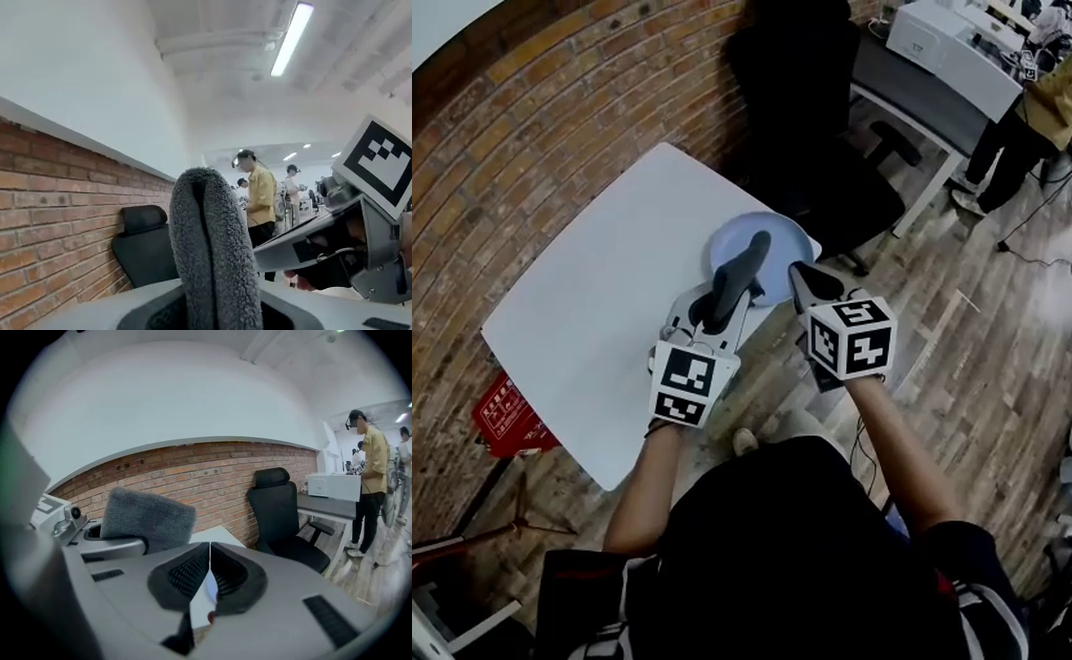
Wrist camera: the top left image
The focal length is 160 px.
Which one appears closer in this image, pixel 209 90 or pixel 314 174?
pixel 209 90

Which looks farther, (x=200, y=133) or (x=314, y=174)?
(x=314, y=174)

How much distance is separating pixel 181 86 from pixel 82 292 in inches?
117.46

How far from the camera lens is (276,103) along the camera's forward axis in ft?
10.842

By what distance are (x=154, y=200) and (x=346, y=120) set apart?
4.669m

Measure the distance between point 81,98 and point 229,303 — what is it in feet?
2.479

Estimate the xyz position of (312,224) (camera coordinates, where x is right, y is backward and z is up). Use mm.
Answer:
(91, -112, -47)

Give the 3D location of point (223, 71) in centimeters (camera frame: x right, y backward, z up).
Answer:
(26.3, -249.6, 152.3)

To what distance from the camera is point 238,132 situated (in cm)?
325.0

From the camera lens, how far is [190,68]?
2.353 m

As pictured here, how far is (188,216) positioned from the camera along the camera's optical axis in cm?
8.0

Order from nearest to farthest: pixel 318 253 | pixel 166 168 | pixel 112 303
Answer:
pixel 112 303 < pixel 318 253 < pixel 166 168

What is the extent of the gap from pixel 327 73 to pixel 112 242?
160.25 inches

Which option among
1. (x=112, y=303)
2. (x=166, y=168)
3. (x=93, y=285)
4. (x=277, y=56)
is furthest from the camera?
(x=277, y=56)

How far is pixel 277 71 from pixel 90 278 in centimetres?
296.1

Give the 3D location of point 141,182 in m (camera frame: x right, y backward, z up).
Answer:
(-0.521, -1.239, -0.128)

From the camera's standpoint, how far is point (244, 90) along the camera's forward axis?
305.6 centimetres

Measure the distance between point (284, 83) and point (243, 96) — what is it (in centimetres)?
89.6

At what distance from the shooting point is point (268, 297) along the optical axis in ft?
0.192

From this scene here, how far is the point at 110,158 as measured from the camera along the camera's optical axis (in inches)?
32.29

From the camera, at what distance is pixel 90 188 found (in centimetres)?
67.4

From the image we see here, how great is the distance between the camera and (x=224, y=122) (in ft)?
10.721

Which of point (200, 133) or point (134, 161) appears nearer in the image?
point (134, 161)
